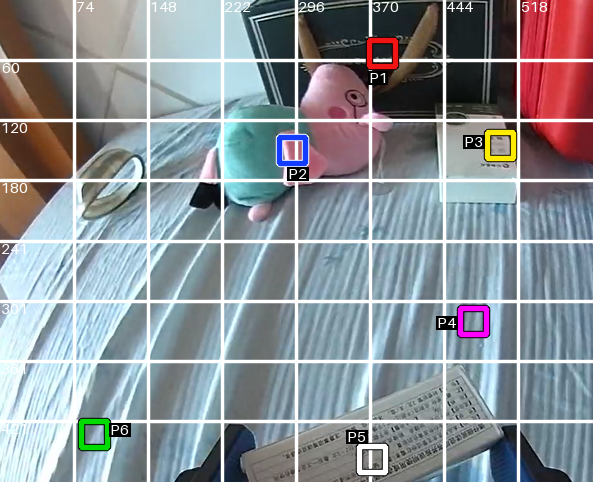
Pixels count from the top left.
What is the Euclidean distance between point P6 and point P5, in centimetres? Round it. 33 cm
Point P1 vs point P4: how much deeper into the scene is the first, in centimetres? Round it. 13 cm
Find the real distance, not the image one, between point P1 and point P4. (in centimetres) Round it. 31 cm
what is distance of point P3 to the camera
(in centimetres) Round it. 35 cm
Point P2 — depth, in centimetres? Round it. 38 cm
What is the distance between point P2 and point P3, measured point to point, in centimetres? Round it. 20 cm
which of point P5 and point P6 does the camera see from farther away Point P6
